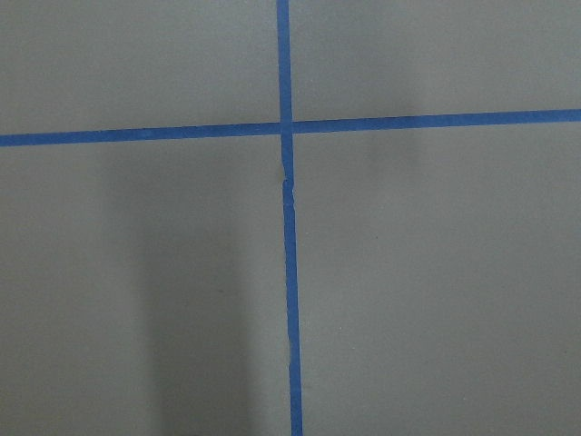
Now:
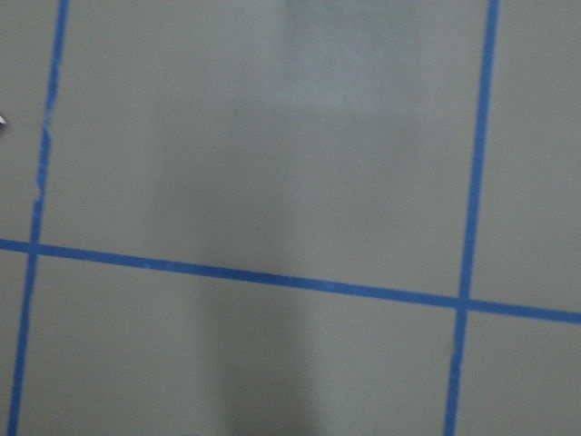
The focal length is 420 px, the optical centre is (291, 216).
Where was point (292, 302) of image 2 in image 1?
[112, 154]
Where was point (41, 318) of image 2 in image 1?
out of view
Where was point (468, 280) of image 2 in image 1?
[288, 100]
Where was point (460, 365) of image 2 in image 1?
[293, 191]
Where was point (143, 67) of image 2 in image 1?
out of view
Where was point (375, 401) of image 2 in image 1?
[213, 242]
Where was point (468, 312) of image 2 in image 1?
[293, 134]
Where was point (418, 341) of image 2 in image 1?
[246, 173]
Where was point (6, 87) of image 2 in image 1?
out of view
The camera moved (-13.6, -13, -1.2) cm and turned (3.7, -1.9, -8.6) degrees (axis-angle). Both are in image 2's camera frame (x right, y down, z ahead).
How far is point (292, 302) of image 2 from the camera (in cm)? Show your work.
In image 1: (112, 154)
Lens distortion: small
With the camera's turn undone = (112, 154) rotated by (-3.7, 1.9, 8.6) degrees = (139, 158)
Disparity in x = 139 − 292 = -153 px
Pixels from centre = 139 − 291 = -152 px
Depth = (focal length × move right − pixels from centre × move ahead) ÷ disparity = (420 × (-13.6) − (-152) × (-1.2)) ÷ (-153) = (-5712 − 182.4) ÷ (-153) = -5894.4 ÷ (-153) = 38.5 cm
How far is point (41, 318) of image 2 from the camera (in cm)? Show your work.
In image 1: out of view, so can't triangulate
Depth by eye ≈ 39.6 cm
